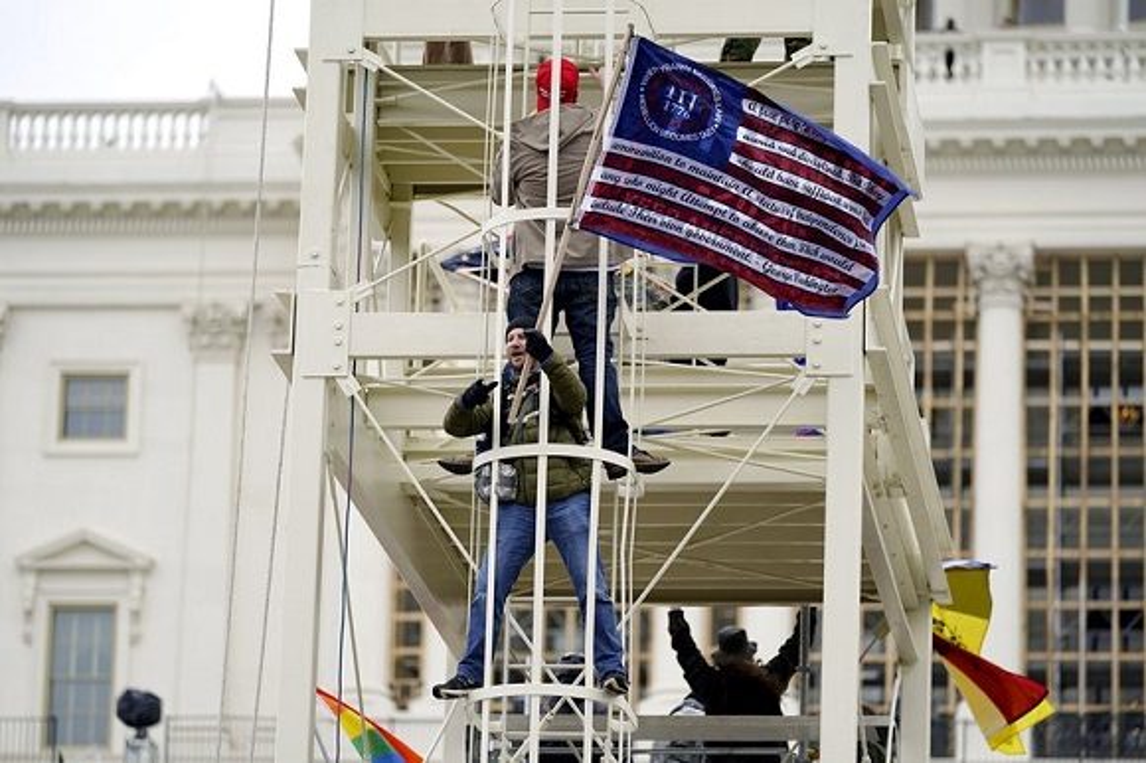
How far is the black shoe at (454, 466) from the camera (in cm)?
2182.8
